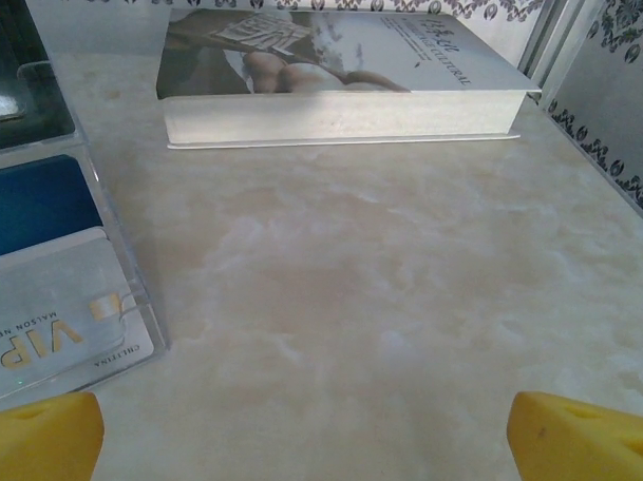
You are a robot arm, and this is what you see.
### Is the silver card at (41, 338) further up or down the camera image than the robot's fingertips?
up

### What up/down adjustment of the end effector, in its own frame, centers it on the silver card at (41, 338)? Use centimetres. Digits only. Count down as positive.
+2

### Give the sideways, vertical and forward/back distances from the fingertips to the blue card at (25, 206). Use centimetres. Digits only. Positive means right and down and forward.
[-10, -2, +7]

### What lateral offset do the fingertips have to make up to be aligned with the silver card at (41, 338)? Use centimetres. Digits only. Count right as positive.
-10

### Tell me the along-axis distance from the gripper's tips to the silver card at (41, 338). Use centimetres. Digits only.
6

